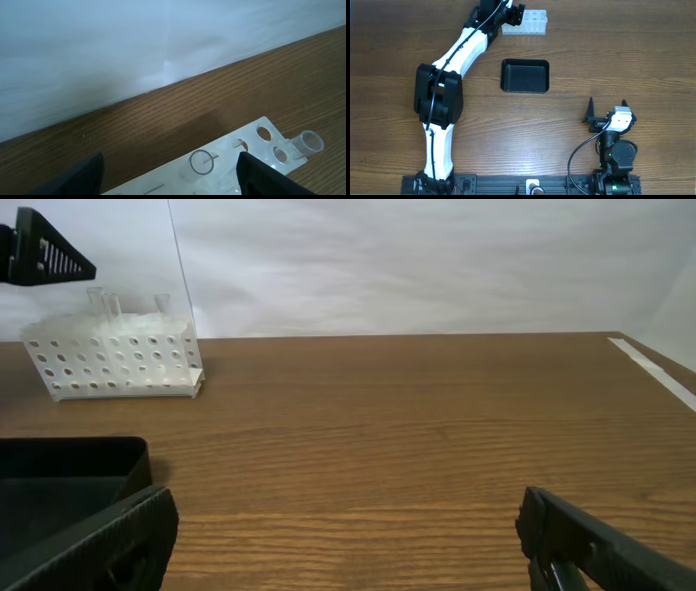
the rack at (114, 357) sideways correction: Left 11.4 in
